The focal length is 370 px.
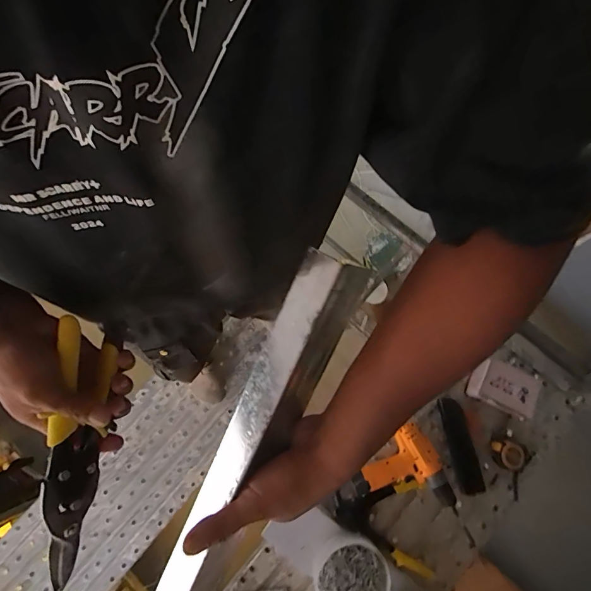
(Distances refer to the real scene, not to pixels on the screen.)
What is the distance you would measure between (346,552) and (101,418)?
2.235 ft

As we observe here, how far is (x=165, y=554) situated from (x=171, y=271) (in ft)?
7.793

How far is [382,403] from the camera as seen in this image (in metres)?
0.272

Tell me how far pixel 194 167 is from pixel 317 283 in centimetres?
11.4

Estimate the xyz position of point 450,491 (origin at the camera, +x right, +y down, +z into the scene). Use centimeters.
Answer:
(34.4, 43.5, 83.1)

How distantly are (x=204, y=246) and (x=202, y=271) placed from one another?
43mm

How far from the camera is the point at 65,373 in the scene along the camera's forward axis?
0.336m

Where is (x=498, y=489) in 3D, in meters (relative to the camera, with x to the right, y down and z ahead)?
(0.481, 0.458, 0.887)

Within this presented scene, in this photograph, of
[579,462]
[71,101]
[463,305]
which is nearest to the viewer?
[71,101]

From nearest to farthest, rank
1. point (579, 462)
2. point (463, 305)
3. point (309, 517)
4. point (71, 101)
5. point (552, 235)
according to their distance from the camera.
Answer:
point (71, 101) < point (552, 235) < point (463, 305) < point (309, 517) < point (579, 462)

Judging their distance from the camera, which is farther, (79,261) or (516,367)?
(516,367)

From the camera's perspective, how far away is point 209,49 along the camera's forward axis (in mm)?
176

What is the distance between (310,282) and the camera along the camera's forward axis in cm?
27.6

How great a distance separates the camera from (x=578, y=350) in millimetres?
944

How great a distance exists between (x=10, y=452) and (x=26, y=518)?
1297 mm

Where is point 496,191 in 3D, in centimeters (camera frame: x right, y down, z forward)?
(11.3, -5.8, 21.0)

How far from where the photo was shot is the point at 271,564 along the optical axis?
0.835m

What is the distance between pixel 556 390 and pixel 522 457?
199 mm

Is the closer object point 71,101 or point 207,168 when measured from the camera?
point 71,101

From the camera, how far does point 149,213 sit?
265 millimetres

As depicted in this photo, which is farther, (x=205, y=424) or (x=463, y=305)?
(x=205, y=424)

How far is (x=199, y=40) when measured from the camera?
0.566ft

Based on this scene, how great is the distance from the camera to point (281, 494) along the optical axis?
293 millimetres
